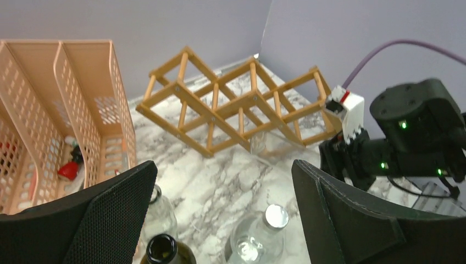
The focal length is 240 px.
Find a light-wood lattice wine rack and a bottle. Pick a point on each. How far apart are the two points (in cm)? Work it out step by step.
Light-wood lattice wine rack: at (214, 114), depth ≈ 50.5 cm
Bottle: at (254, 246), depth ≈ 35.6 cm
Offset across the image ≈ 22.3 cm
Depth offset = 50.5 − 35.6 = 14.9 cm
Straight-line distance = √(offset across the image² + depth offset²) = √(22.3² + 14.9²) = 26.8 cm
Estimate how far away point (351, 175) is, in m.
0.350
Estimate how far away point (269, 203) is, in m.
0.583
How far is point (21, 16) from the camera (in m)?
0.437
